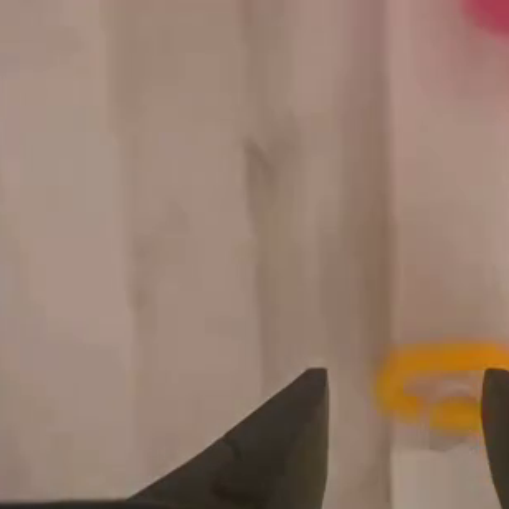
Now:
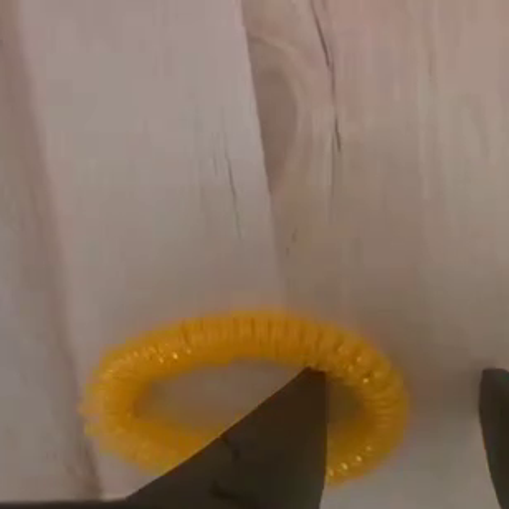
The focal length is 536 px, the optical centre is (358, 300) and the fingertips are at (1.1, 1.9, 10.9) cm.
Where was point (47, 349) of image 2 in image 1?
[377, 357]
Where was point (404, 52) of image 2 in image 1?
out of view
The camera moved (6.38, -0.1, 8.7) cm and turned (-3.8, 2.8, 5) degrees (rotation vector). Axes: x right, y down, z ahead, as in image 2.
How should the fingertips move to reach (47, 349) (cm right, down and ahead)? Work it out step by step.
Same point in image 1: (377, 357)
Lens distortion: small
With the camera's turn undone = (377, 357) rotated by (3.8, -2.8, -5) degrees = (354, 321)
Disparity in x = 354 − 47 = 307 px
Pixels from centre = 354 − 358 = -4 px
Depth = (focal length × move right − pixels from centre × move ahead) ÷ disparity = (536 × 6.38 − (-4) × 8.7) ÷ 307 = (3419.68 − (-34.8)) ÷ 307 = 3454.48 ÷ 307 = 11.3 cm
Right of the camera = (x − centre x) × depth ÷ focal length = (47 − 358) × 11.3 ÷ 536 = -6.6 cm
Down from the camera = (y − centre y) × depth ÷ focal length = (349 − 300) × 11.3 ÷ 536 = 1.0 cm
Offset = (right, down, depth) − fingertips = (-6.6, 1.0, 11.3) − (1.1, 1.9, 10.9) = (-7.7, -0.9, 0.4) cm
Would closing now pinch that exact spot? no
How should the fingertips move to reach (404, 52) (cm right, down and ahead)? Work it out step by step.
Same point in image 1: out of view, so can't triangulate
Estimated depth ≈ 10.0 cm
Right of the camera = (x − centre x) × depth ÷ focal length = (404 − 358) × 10.0 ÷ 536 = 0.9 cm
Down from the camera = (y − centre y) × depth ÷ focal length = (52 − 300) × 10.0 ÷ 536 = -4.6 cm
Offset = (right, down, depth) − fingertips = (0.9, -4.6, 10.0) − (1.1, 1.9, 10.9) = (-0.2, -6.5, -0.9) cm
Would closing now pinch that exact spot? no
